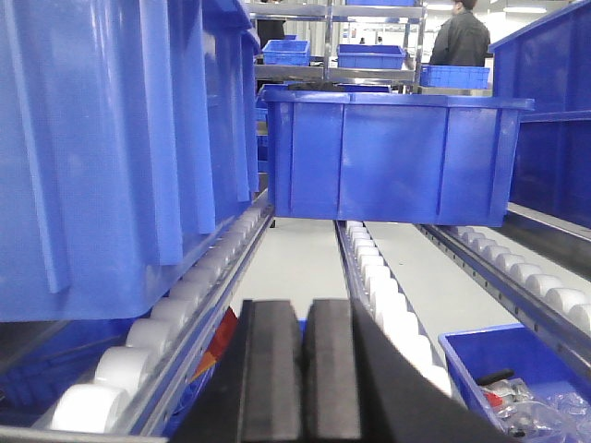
[INFO] viewer distance to the spot at pixel (171, 314): 304 millimetres
[INFO] the spot at pixel (237, 381) or the spot at pixel (345, 146) in front: the spot at pixel (237, 381)
[INFO] the spot at pixel (523, 91) camera range: 817 millimetres
[INFO] distance camera to the spot at pixel (66, 123): 211 millimetres
[INFO] nearest to cam (the spot at pixel (552, 139)|the spot at pixel (337, 368)): the spot at pixel (337, 368)
[INFO] point-to-point distance the spot at pixel (66, 123)–the spot at pixel (523, 91): 808 millimetres
